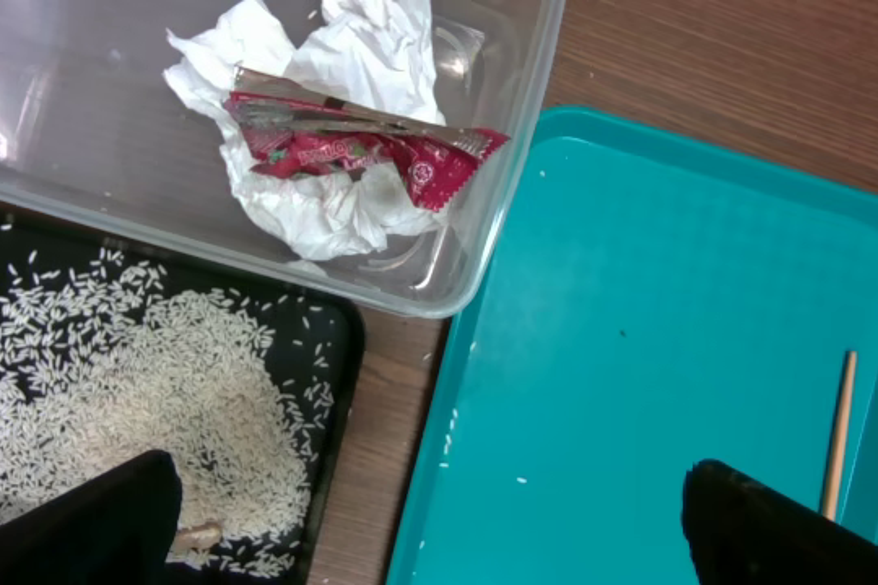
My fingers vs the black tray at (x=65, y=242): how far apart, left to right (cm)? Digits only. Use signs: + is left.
20.7
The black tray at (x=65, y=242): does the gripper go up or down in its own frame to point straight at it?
down
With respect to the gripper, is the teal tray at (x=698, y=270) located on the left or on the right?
right
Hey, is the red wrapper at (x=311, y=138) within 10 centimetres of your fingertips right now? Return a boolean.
false
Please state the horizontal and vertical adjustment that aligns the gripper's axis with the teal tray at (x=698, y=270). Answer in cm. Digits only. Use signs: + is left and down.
-16.9, 6.2
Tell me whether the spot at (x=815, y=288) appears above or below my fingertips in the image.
above
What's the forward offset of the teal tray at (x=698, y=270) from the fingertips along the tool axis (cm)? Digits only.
23.8
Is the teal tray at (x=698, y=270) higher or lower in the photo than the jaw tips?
higher
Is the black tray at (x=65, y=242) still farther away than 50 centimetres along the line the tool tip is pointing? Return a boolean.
false
